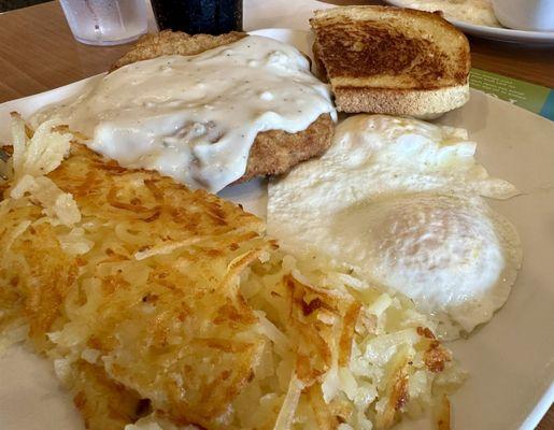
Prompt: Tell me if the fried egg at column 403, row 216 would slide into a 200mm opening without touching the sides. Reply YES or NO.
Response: YES

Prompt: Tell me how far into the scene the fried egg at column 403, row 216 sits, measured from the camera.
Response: 33.0cm

